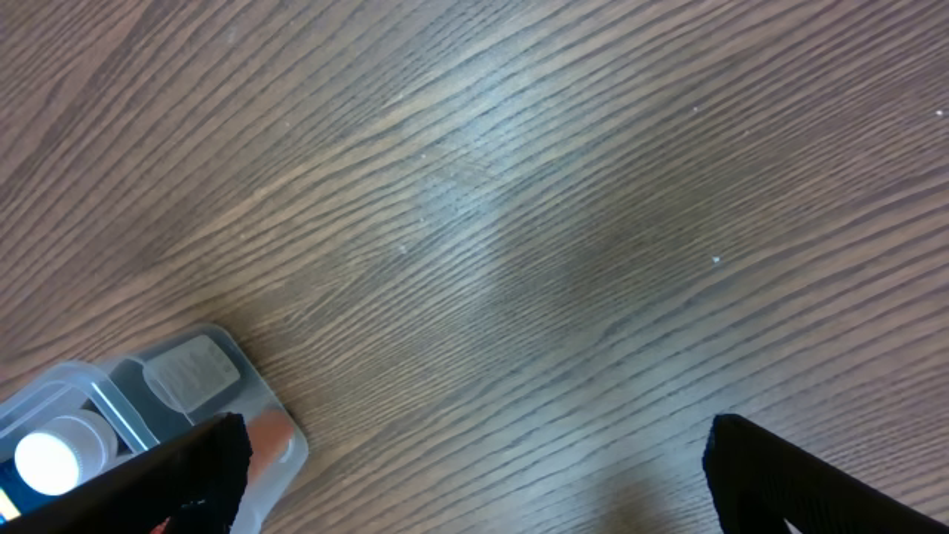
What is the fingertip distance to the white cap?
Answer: 207 mm.
